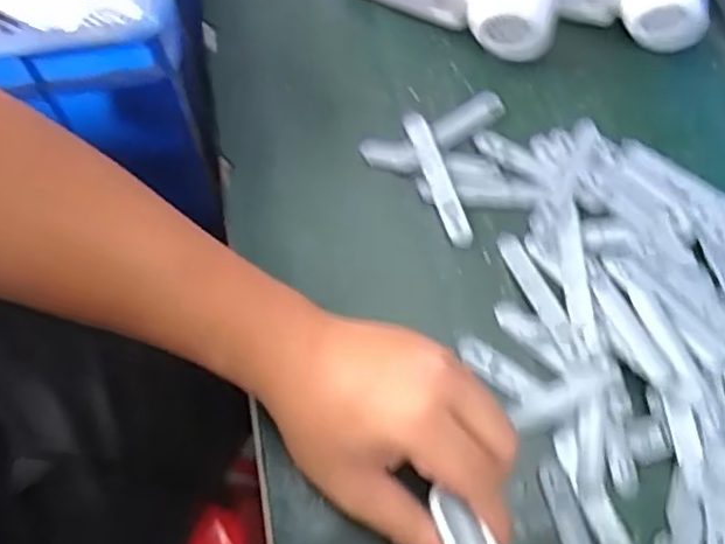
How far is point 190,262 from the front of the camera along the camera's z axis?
14.70 inches

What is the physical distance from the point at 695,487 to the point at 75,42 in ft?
1.432

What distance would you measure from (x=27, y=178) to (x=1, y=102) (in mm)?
44

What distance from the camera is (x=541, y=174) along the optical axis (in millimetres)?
488

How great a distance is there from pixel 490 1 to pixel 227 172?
0.223m

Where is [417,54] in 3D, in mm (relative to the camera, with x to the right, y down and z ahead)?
(43, -169, 546)

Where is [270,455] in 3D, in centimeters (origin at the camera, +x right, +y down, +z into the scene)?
(-5.0, 10.1, 43.2)

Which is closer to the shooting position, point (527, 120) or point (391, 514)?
point (391, 514)

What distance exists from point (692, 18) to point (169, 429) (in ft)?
1.621

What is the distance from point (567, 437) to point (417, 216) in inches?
6.58

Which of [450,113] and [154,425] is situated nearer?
[450,113]

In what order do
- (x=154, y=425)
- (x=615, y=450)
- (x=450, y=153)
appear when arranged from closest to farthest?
(x=615, y=450) → (x=450, y=153) → (x=154, y=425)

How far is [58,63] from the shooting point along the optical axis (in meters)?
0.450

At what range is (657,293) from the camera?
449mm

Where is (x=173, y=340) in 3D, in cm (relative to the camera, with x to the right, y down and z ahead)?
(-9.2, 3.2, 37.8)

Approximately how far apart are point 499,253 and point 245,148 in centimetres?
19.2

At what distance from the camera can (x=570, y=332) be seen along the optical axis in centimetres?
44.0

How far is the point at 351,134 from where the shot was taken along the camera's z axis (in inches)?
20.07

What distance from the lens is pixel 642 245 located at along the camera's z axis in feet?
1.519

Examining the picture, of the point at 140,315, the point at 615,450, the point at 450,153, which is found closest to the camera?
the point at 140,315

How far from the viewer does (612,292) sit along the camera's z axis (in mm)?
455

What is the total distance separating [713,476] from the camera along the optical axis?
1.343 ft

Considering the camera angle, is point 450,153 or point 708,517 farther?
point 450,153
